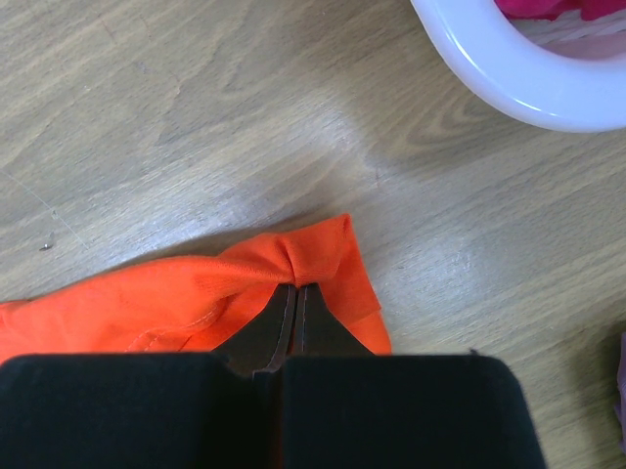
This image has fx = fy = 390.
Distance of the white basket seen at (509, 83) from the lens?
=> 75 mm.
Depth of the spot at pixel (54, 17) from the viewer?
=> 175 mm.
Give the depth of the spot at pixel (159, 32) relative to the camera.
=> 175 mm.
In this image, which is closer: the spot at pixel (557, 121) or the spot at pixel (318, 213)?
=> The spot at pixel (557, 121).
